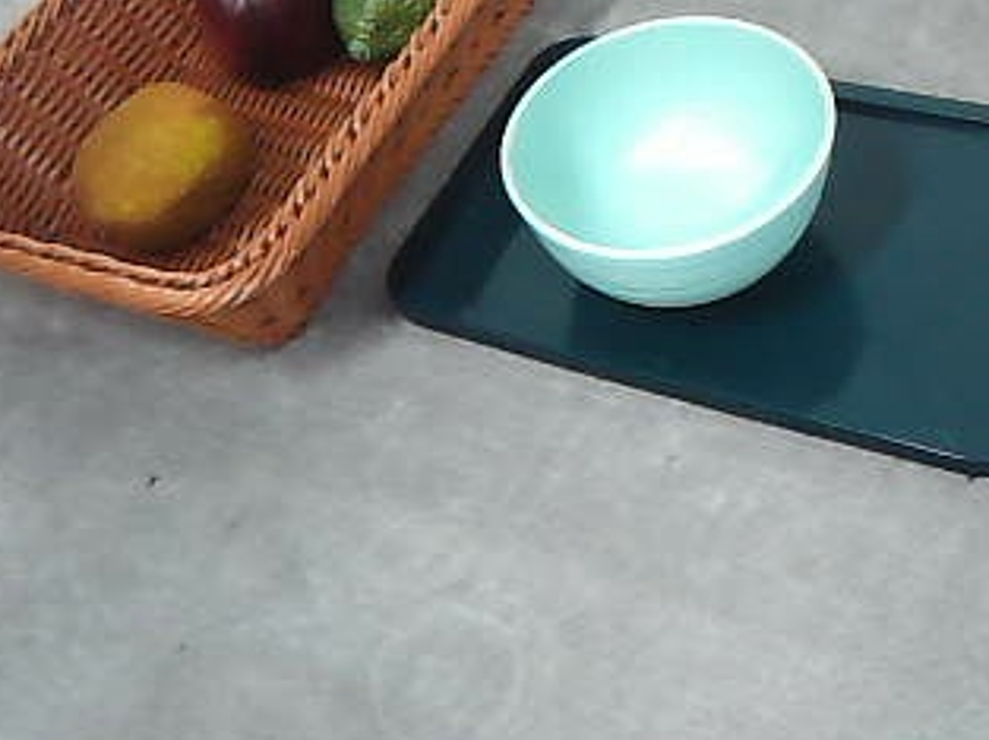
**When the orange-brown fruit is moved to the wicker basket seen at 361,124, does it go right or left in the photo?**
right

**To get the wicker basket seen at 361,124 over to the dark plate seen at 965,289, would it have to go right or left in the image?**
right

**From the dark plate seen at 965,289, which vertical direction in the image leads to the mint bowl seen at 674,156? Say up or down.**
up

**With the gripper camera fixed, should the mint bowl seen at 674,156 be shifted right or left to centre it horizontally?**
left

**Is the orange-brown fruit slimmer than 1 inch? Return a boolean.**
false

